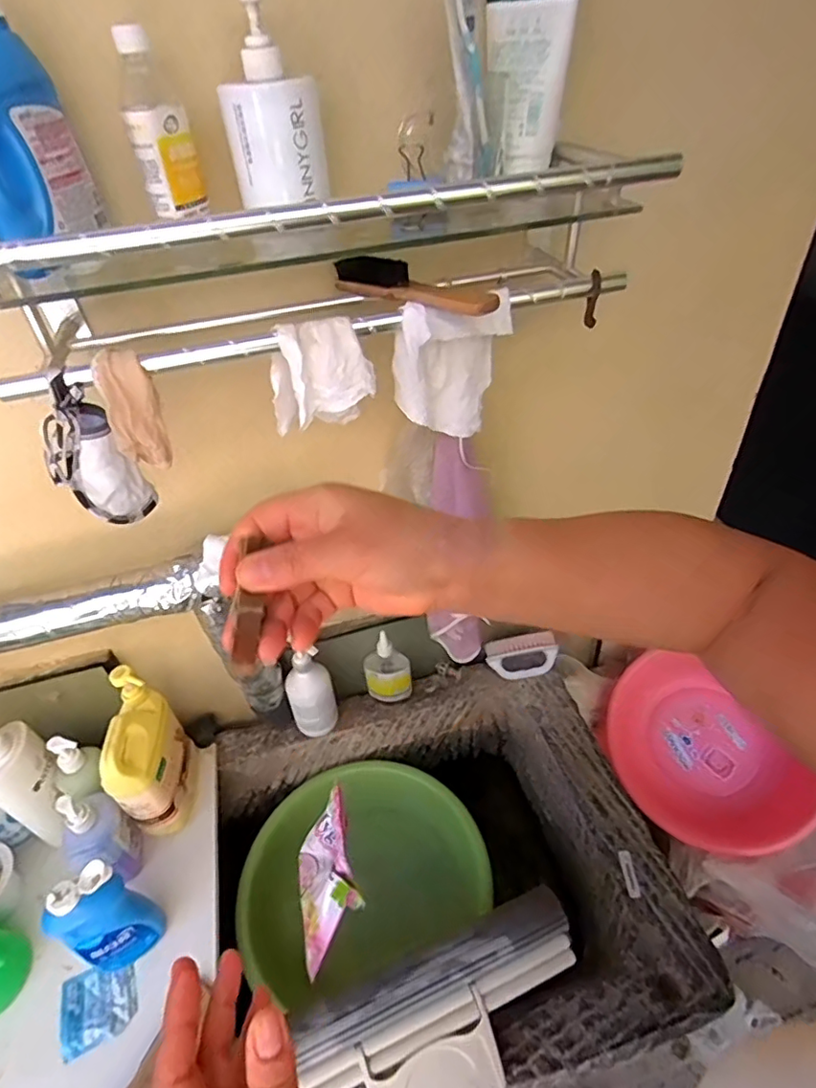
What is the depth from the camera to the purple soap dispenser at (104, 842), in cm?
74.5
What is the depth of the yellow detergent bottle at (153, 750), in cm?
79.5
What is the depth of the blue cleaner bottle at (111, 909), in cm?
66.3
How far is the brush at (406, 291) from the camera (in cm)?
51.4
